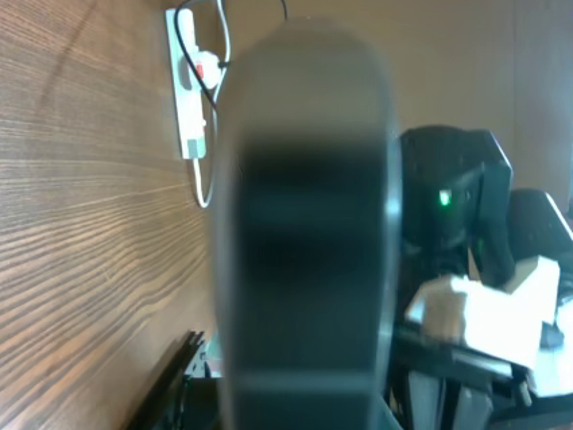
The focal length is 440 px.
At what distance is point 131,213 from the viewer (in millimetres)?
468

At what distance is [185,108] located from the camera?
62.3cm

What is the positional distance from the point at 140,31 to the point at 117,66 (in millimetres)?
84

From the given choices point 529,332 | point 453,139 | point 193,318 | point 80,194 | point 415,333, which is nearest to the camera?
point 529,332

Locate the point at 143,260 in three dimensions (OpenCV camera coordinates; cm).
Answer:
(-15.8, 5.1, 49.7)

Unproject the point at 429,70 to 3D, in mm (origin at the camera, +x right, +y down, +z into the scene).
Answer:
(325, -328, 968)

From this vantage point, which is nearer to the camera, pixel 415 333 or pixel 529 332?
pixel 529 332

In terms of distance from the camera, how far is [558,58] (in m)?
0.946

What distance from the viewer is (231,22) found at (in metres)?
0.980

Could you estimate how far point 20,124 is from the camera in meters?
0.300

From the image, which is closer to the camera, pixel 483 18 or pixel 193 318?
pixel 193 318

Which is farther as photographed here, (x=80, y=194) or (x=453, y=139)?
(x=80, y=194)

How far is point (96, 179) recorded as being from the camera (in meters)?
0.399

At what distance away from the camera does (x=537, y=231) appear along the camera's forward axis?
281 mm

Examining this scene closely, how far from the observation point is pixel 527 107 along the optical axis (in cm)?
96.2

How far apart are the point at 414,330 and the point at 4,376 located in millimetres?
252

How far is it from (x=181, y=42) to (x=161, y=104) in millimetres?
91

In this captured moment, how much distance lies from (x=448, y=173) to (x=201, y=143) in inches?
18.93

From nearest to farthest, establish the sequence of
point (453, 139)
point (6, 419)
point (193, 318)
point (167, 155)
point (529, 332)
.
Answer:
point (529, 332) → point (453, 139) → point (6, 419) → point (167, 155) → point (193, 318)

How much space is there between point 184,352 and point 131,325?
0.614ft

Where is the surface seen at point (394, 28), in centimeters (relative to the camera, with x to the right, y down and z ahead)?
(24.4, -42.0, 96.5)

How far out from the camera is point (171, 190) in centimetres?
59.8

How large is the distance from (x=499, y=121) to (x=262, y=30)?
22.81 inches
